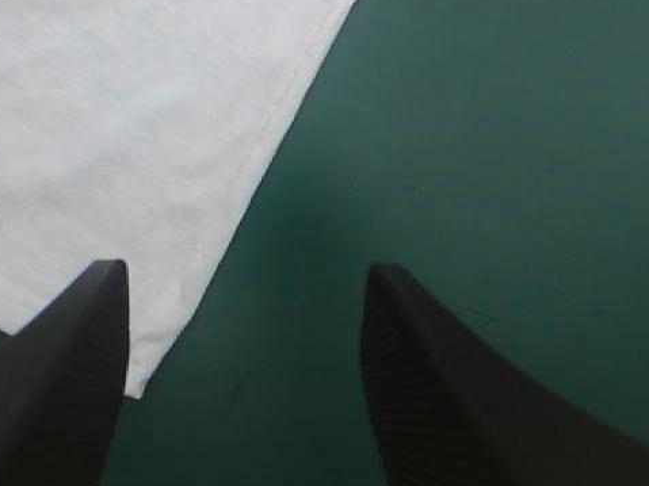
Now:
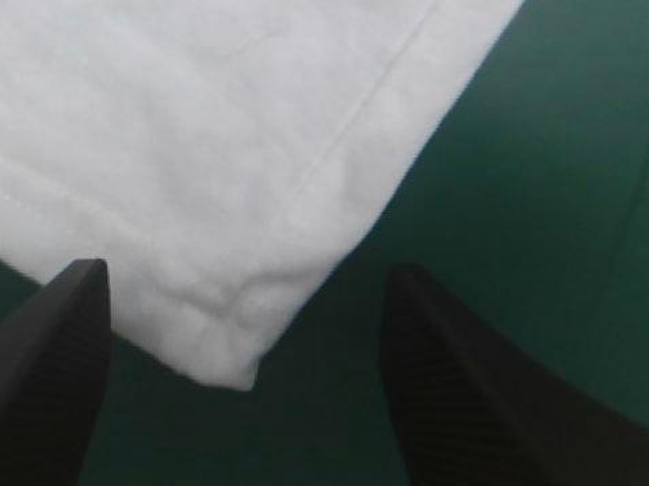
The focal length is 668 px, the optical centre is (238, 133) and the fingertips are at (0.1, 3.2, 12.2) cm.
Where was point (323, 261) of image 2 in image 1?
[173, 330]
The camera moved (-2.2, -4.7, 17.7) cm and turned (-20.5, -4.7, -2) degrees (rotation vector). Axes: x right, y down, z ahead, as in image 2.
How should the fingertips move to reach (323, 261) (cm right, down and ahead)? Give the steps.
Same point in image 1: (173, 330)
Lens distortion: small
Corrected for the turn = (173, 330) rotated by (20.5, 4.7, 2) degrees = (228, 84)
Disparity in y = 84 - 261 = -177 px
Pixels from centre = 84 - 133 = -49 px
Depth = (focal length * move down - pixels from centre * move ahead) / disparity = (668 * (-4.7) - (-49) * 17.7) / (-177) = (-3139.6 - (-867.3)) / (-177) = -2272.3 / (-177) = 12.8 cm
Right of the camera = (x - centre x) * depth / focal length = (323 - 238) * 12.8 / 668 = 1.6 cm
Down from the camera = (y - centre y) * depth / focal length = (261 - 133) * 12.8 / 668 = 2.5 cm
From the fingertips = (right, down, depth) - fingertips = (1.6, 2.5, 12.8) - (0.1, 3.2, 12.2) = (1.5, -0.7, 0.6) cm
Between the fingers? maybe
